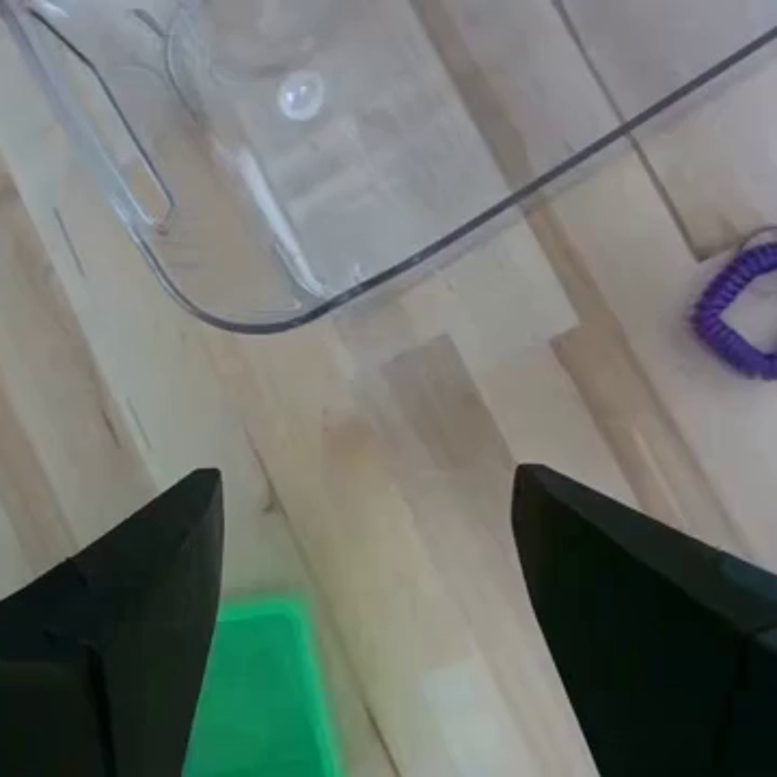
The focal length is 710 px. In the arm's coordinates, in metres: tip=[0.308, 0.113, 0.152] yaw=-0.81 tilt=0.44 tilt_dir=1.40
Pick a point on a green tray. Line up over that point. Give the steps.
Green tray: at (264, 730)
Where the gripper would land: (461, 434)
Gap right in the picture ~ -0.073 m
Gap up in the picture ~ -0.116 m
Picture right, in the arm's axes = (cos(yaw), sin(yaw)) = (cos(-0.81), sin(-0.81)) = (0.689, -0.724)
Picture up, in the arm's axes = (-sin(yaw), cos(yaw)) = (0.724, 0.689)
Move = gap right * picture right + gap up * picture up = -0.073 * (0.689, -0.724) + (-0.116) * (0.724, 0.689) = (-0.134, -0.027) m
Target = tip + move = (0.308, 0.113) + (-0.134, -0.027) = (0.174, 0.086) m
Distance to move = sqrt((-0.134)**2 + (-0.027)**2) = 0.137 m
Lined up already (within 0.02 m)? 0.137 >= 0.02, so no
